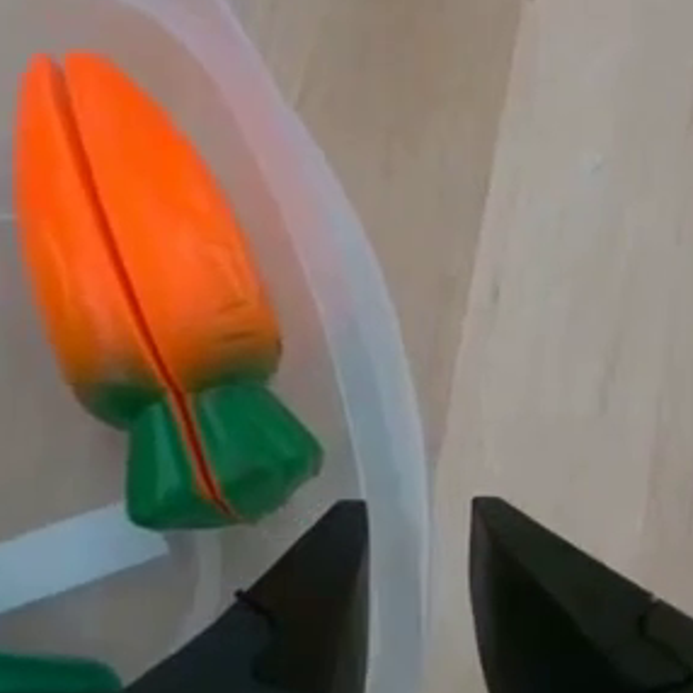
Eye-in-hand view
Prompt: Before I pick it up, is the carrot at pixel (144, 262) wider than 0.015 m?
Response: yes

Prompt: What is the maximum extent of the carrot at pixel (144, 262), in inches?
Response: 3.3 in

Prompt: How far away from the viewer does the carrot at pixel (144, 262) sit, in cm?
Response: 12.0 cm

